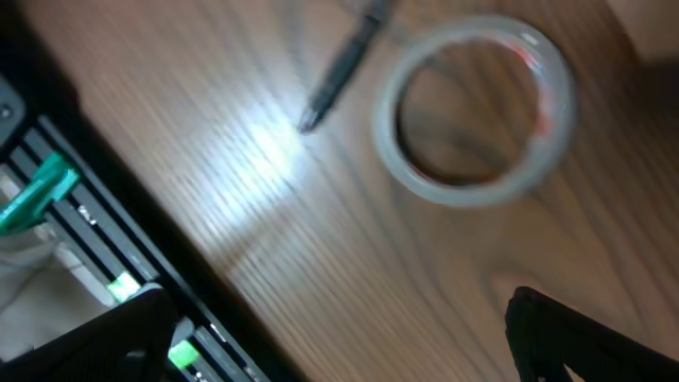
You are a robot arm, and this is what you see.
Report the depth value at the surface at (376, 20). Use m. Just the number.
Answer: 0.179
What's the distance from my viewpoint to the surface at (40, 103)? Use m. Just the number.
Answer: 0.219
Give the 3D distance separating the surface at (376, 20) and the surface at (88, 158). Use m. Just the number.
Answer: 0.201
